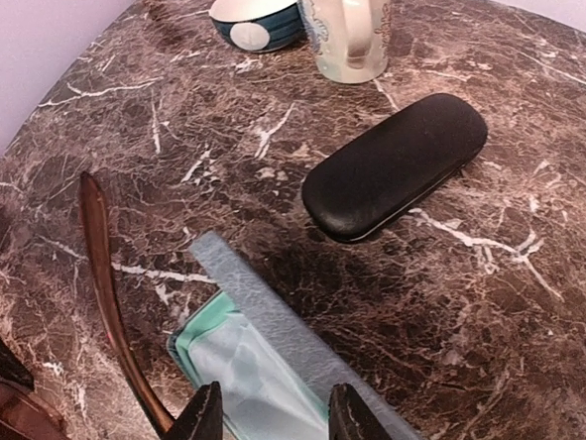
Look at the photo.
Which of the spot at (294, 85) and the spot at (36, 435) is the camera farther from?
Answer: spot at (294, 85)
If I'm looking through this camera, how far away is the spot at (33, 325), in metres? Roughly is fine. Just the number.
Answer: 0.26
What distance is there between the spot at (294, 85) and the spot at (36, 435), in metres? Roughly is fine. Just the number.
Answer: 0.34
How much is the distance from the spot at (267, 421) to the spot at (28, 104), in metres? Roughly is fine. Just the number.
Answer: 0.66
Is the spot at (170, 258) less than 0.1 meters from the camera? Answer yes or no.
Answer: No
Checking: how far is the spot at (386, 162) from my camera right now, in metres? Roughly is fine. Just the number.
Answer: 0.22
